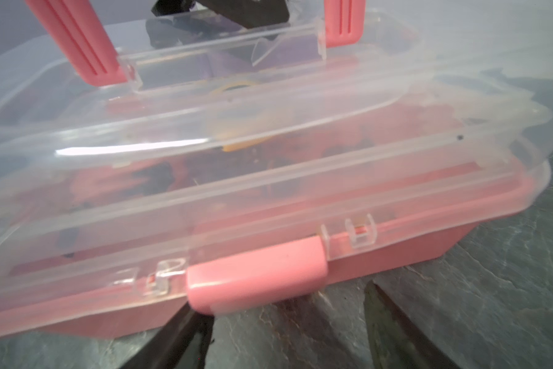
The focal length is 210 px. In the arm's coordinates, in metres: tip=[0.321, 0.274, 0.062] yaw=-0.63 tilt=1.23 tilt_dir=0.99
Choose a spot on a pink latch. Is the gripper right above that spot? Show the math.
Pink latch: pixel (262, 276)
Spot straight below the gripper: (287, 298)
Offset right in the picture ~ -0.005 m
Offset up in the picture ~ -0.004 m
Picture right, in the arm's axes = (cos(yaw), sin(yaw)) = (cos(-0.63), sin(-0.63)) = (0.808, -0.589)
Picture up, in the arm's axes = (-sin(yaw), cos(yaw)) = (0.589, 0.808)
Move = offset right * picture right + offset up * picture up = -0.005 * (0.808, -0.589) + (-0.004) * (0.589, 0.808) = (-0.006, 0.000) m
Goal = tip + move = (0.321, 0.274) + (-0.006, 0.000) = (0.315, 0.274) m
Length of the move = sqrt((-0.006)**2 + 0.000**2) = 0.006 m
Lined up (within 0.02 m)? 0.006 < 0.02, so yes
